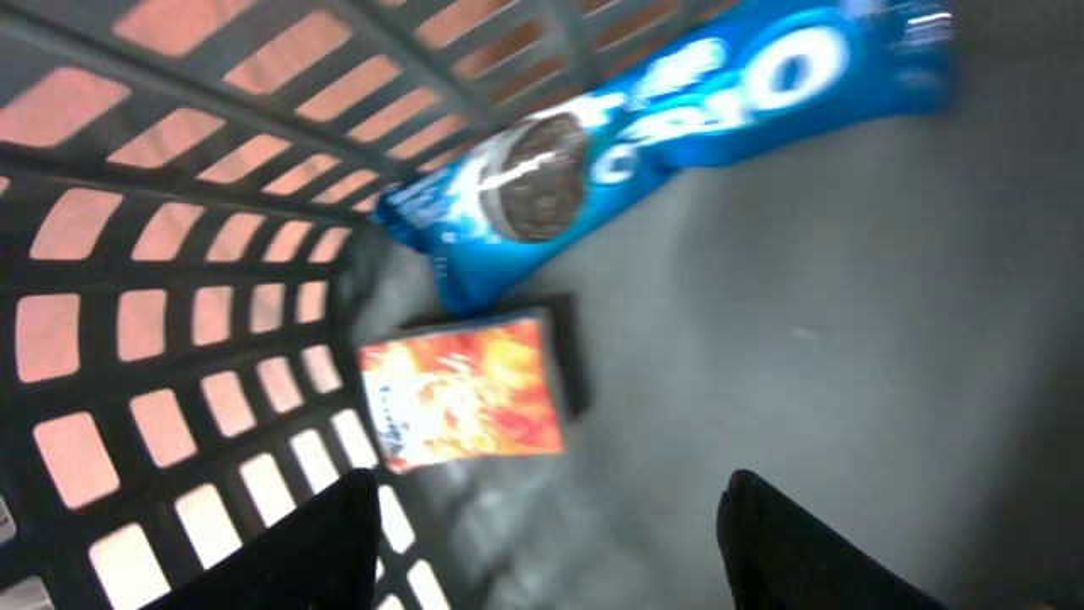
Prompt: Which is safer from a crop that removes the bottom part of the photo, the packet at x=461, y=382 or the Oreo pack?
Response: the Oreo pack

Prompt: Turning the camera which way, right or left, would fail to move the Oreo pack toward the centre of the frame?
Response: left

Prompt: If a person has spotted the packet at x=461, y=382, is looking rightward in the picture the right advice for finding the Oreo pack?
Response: yes

